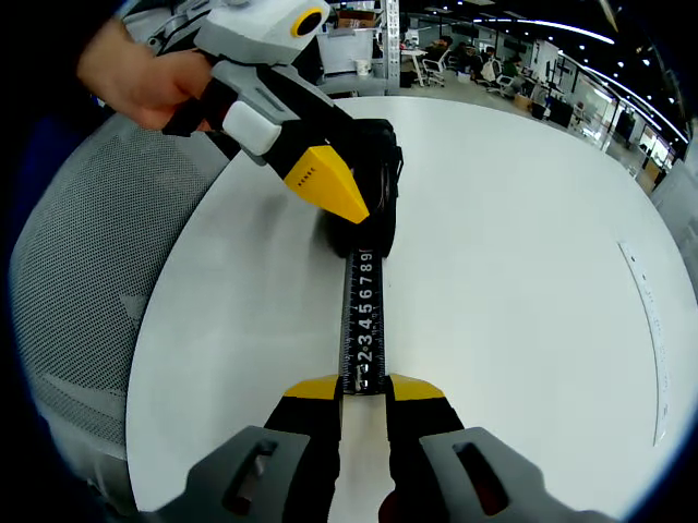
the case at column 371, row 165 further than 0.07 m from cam yes
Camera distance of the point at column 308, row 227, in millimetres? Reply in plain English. In camera coordinates, the point at column 308, row 227 has a depth of 198 mm.
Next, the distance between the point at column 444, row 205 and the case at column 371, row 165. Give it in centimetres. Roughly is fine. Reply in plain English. The estimated distance from the case at column 371, row 165 to the point at column 444, row 205 is 11 cm.
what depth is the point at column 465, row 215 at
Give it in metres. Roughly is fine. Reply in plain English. The camera sees the point at column 465, row 215 at a depth of 0.20 m.
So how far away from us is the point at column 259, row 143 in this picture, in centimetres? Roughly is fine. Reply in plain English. The range from the camera to the point at column 259, row 143 is 10 cm.
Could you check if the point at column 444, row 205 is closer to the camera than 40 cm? yes
